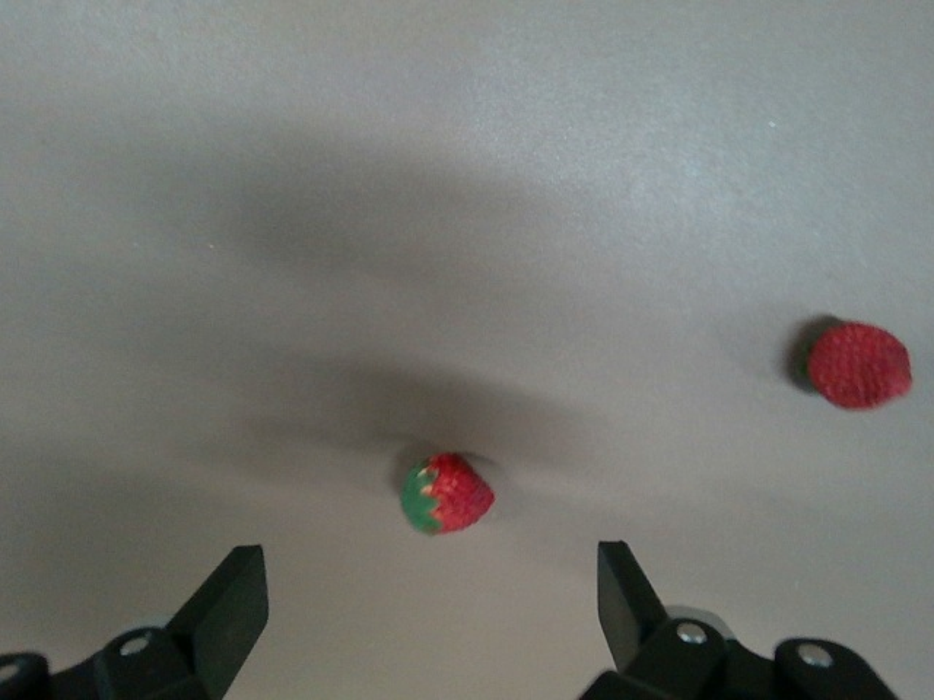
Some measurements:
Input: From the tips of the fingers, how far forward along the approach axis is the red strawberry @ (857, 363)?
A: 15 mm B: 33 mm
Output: B
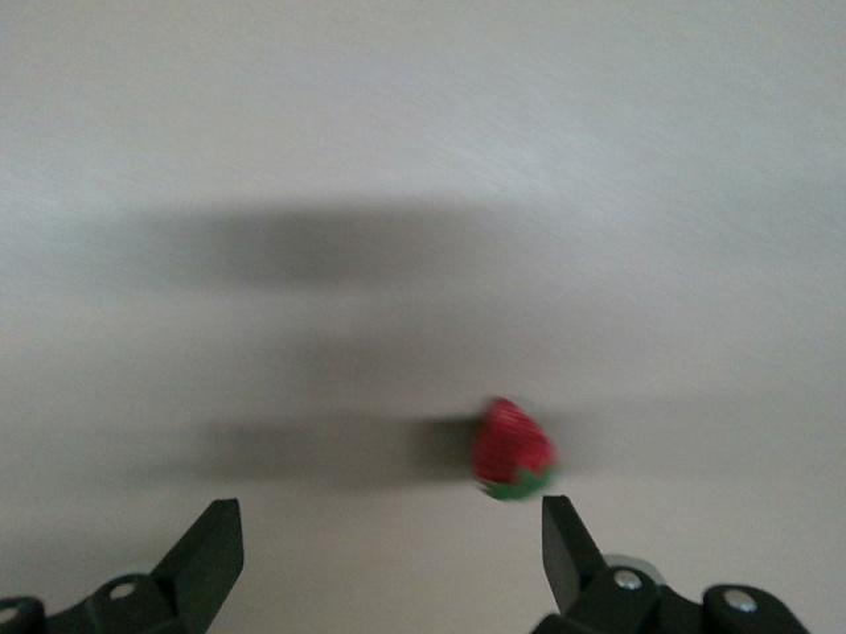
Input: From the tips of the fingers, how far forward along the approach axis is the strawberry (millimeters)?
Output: 21 mm
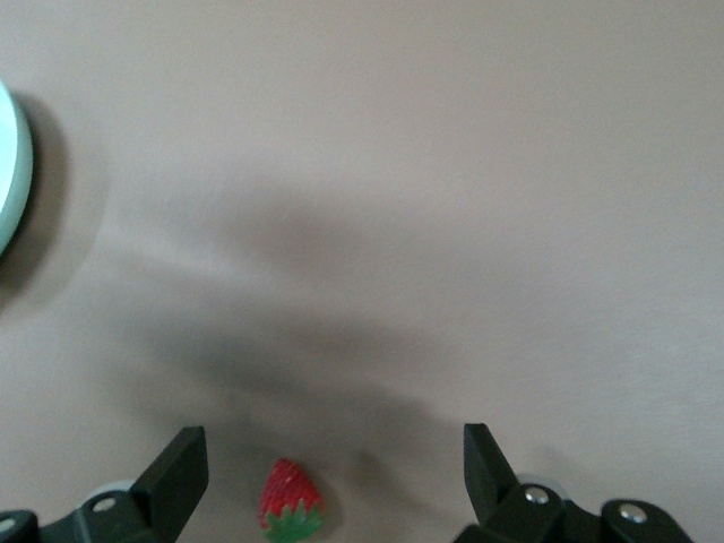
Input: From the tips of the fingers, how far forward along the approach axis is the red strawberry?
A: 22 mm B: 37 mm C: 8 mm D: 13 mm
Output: B
